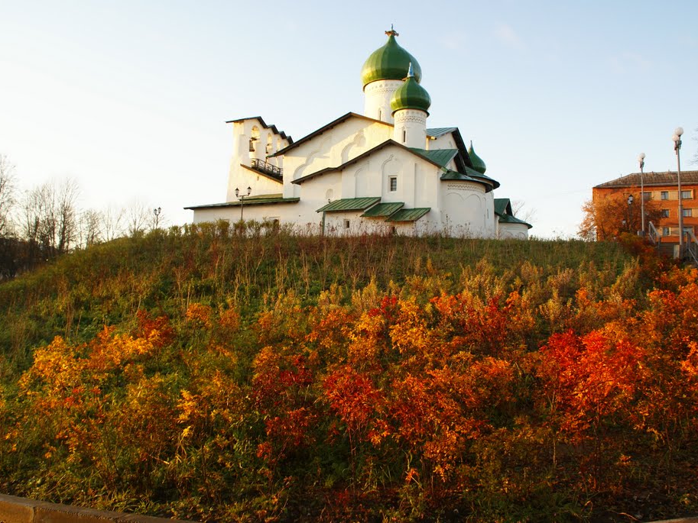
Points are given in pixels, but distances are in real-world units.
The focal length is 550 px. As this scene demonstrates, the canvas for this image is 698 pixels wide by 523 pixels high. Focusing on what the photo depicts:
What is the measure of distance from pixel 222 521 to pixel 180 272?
9.60 metres

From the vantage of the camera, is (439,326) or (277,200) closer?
(439,326)

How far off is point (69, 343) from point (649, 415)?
352 inches

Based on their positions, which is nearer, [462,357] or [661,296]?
[462,357]

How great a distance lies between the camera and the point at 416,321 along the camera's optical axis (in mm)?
6127

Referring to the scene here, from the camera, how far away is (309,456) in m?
5.06

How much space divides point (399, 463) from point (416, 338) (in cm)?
117

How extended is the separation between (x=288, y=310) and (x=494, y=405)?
503 centimetres

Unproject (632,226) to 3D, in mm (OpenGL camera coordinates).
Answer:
(23283, 2893, -44944)

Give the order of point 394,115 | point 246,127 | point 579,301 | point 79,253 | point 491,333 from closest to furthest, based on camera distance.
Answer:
point 491,333 → point 579,301 → point 79,253 → point 394,115 → point 246,127

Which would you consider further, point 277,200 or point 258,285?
point 277,200

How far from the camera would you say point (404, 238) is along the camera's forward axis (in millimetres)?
17453

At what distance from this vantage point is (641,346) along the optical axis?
5578 mm

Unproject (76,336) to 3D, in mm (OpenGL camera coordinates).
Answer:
(-5020, -1381, -10315)

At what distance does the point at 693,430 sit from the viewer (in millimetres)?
5093

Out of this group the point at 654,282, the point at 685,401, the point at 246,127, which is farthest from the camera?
the point at 246,127

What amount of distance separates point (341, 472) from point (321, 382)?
0.92m

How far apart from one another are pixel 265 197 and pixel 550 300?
27.1 m

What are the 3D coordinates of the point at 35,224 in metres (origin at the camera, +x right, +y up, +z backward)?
(-24.07, 2.82, -43.00)

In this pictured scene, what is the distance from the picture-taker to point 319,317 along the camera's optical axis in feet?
24.9

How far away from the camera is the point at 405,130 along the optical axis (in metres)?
29.0

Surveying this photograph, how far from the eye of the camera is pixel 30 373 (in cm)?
594

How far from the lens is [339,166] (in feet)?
94.8
